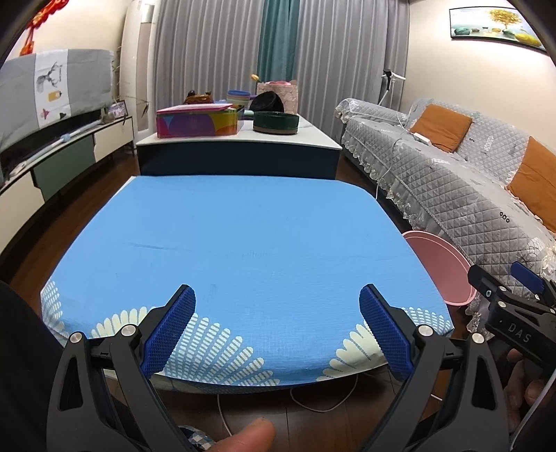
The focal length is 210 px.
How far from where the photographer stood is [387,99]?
191.5 cm

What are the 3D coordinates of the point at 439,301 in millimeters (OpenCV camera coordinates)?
(266, 124, 263)

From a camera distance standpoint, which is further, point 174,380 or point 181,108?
point 181,108

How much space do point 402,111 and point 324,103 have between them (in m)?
0.974

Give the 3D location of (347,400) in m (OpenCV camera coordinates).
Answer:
(0.165, 0.416, 0.366)

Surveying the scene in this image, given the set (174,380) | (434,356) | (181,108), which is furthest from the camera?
(181,108)

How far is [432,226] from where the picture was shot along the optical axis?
2.468 ft

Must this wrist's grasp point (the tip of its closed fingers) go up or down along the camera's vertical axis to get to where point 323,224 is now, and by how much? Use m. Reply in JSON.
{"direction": "up", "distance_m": 0.039}

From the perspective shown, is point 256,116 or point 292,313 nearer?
point 292,313

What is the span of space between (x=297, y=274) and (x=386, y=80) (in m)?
2.563

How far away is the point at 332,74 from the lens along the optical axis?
1.846m

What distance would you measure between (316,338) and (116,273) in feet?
0.982

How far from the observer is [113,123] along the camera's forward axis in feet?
3.846

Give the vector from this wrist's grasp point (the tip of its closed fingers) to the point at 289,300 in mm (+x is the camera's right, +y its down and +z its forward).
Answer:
(14, 60, 133)

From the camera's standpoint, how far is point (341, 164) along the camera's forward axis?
5.703 ft

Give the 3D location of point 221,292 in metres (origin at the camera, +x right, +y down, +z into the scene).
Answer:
(-0.074, 0.086, 0.263)

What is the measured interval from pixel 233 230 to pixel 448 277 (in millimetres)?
569

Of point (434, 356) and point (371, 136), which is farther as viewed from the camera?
point (371, 136)

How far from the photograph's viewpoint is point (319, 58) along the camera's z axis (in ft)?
5.720

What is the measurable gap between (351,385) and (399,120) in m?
2.098

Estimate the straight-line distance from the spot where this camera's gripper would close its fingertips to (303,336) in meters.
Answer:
0.133

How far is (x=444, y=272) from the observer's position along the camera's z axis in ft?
1.502

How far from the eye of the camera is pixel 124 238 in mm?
316

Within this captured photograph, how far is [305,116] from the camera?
214.5 centimetres

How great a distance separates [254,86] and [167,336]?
239.8 cm

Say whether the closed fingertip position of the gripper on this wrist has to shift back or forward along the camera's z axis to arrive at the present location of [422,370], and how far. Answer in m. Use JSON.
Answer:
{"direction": "back", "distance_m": 0.086}

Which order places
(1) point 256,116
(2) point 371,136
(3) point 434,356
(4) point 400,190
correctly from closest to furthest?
(3) point 434,356, (1) point 256,116, (4) point 400,190, (2) point 371,136
